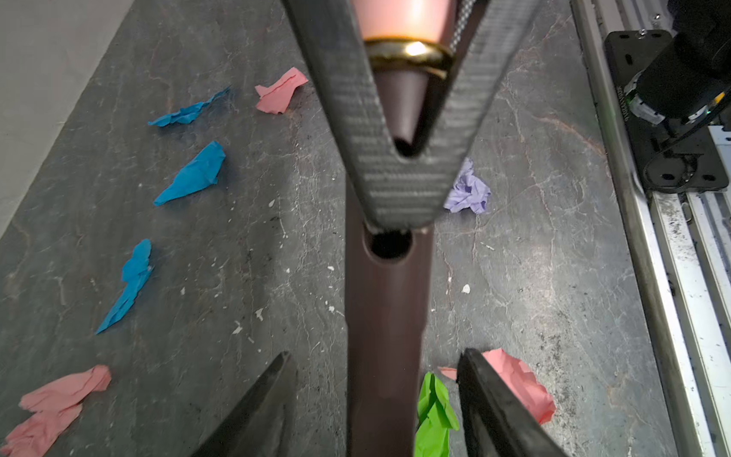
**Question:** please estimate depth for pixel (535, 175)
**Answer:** 0.296 m

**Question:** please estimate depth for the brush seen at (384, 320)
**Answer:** 0.072 m

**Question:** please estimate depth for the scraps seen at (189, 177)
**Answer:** 0.347 m

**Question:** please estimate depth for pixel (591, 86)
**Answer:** 0.321 m

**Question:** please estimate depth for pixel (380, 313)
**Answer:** 0.071 m

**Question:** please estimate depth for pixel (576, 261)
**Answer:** 0.266 m

